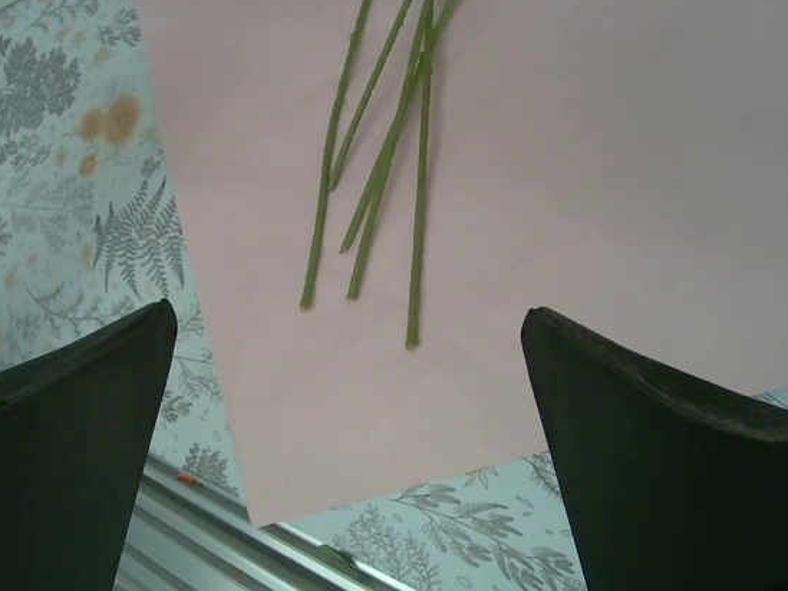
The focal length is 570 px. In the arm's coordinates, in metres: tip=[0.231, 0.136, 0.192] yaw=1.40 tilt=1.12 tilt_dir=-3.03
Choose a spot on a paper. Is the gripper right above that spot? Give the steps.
Paper: pixel (623, 103)
Where the gripper would land: (519, 331)
Gap right in the image ≈ 0.060 m
Gap up in the image ≈ 0.116 m
Image right, in the arm's axes = (cos(yaw), sin(yaw)) = (cos(1.40), sin(1.40)) = (0.170, 0.985)
Image up, in the arm's axes = (-sin(yaw), cos(yaw)) = (-0.985, 0.170)
Move = gap right × image right + gap up × image up = 0.060 × (0.170, 0.985) + 0.116 × (-0.985, 0.170) = (-0.104, 0.079) m
Target = tip + move = (0.231, 0.136) + (-0.104, 0.079) = (0.127, 0.215) m
Length of the move = √((-0.104)² + 0.079²) = 0.131 m
Lined up (within 0.02 m)? 0.131 ≥ 0.02, so no
